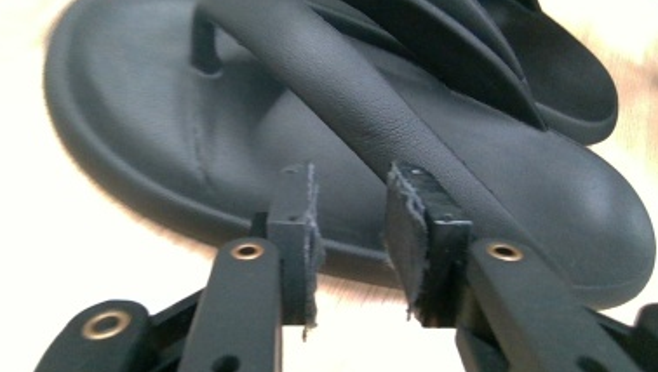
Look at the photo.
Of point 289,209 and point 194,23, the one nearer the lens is point 289,209.
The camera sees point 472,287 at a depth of 74 millimeters.
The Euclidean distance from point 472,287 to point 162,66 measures 135 millimeters.
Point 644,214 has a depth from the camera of 208 millimeters.
